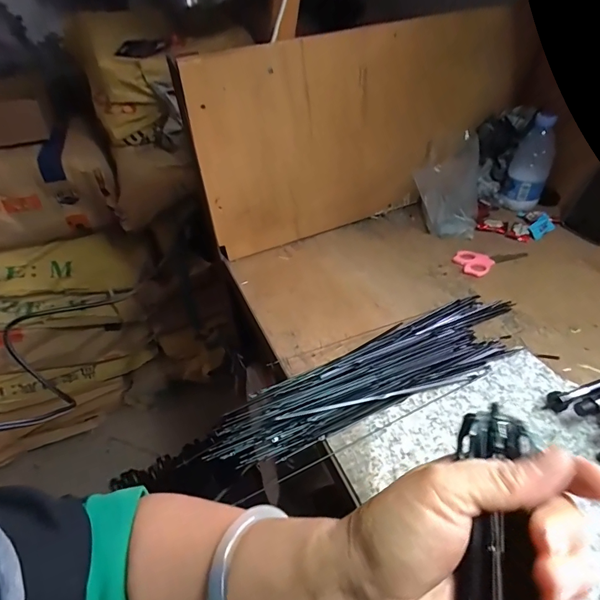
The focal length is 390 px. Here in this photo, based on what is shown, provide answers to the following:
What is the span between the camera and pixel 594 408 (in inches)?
14.18

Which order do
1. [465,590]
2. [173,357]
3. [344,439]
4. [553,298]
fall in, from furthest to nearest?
[173,357] > [553,298] > [344,439] > [465,590]

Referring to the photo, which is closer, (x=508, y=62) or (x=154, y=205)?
(x=508, y=62)

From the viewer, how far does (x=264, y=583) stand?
0.199m

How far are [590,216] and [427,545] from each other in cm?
66.0

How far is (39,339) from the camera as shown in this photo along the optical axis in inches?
44.56

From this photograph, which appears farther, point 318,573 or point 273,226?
point 273,226

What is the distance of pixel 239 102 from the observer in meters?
0.497

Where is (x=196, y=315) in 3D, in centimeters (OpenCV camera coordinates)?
(-33.1, 4.9, 126.4)

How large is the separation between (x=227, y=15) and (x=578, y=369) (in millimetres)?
910

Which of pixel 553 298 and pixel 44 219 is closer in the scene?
pixel 553 298

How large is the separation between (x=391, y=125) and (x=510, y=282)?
1.038 feet

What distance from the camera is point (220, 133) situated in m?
0.520

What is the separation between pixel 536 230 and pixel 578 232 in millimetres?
65

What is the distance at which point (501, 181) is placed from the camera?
71.2cm

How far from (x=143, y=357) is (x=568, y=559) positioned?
1333 mm

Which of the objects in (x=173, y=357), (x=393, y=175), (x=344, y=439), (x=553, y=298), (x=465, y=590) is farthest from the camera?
(x=173, y=357)

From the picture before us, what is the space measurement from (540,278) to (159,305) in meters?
0.948

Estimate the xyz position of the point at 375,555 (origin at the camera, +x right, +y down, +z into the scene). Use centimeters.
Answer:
(3.2, 10.9, 16.8)

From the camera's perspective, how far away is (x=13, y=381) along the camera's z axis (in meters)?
1.183

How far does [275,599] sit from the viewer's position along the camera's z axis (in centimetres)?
19.5

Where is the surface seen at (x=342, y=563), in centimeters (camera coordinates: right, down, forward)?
(1.9, 11.9, 17.7)

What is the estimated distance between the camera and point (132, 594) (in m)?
0.232
